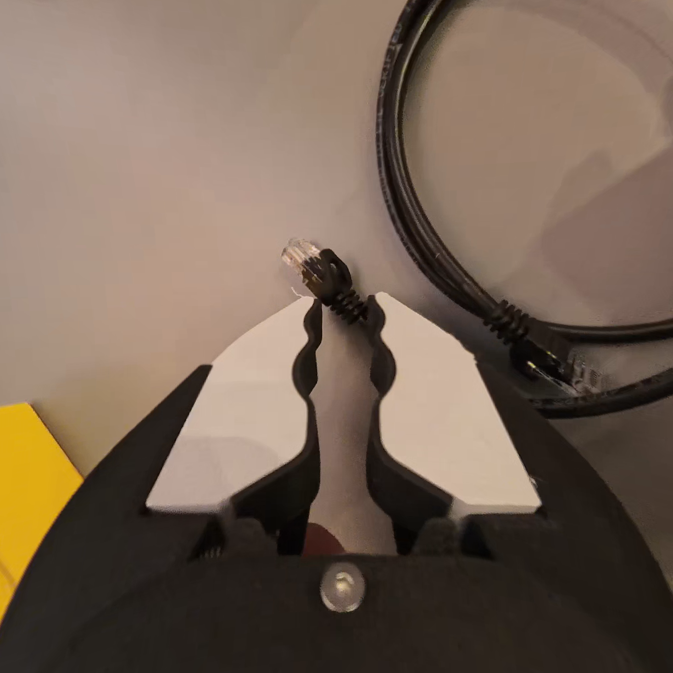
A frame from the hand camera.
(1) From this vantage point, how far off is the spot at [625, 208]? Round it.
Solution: 11 centimetres
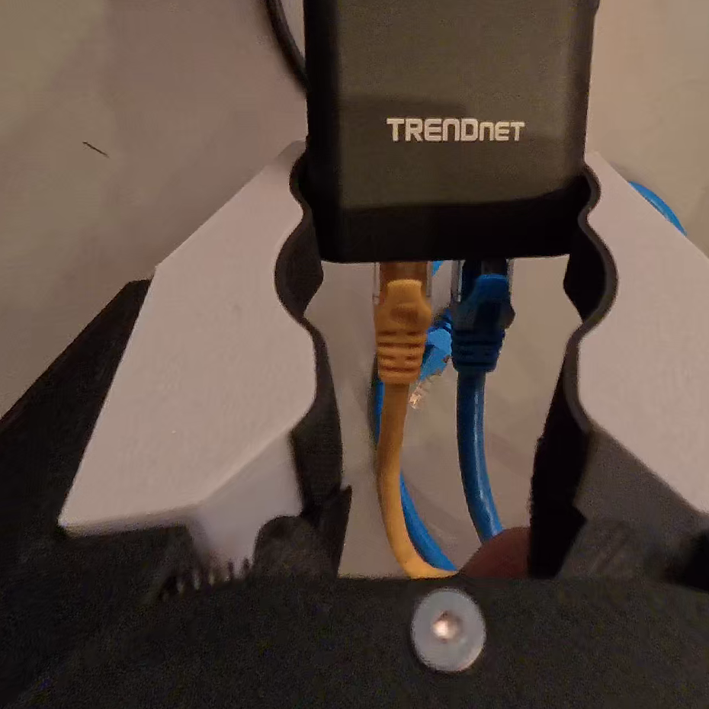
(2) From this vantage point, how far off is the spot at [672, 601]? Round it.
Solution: 5 centimetres
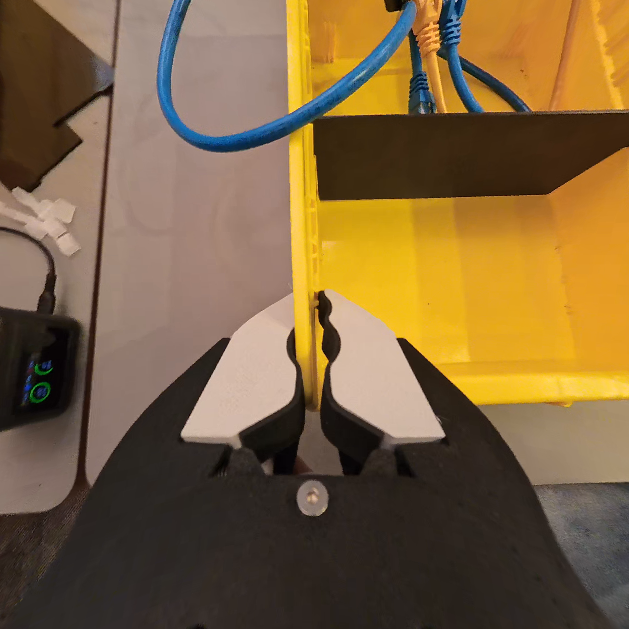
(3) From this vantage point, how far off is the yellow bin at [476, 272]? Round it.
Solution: 20 centimetres
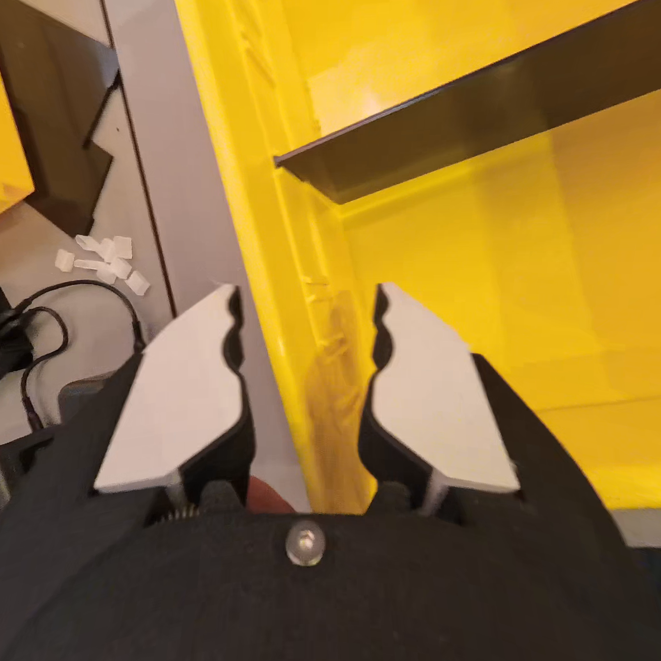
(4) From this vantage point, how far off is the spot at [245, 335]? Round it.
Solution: 21 centimetres
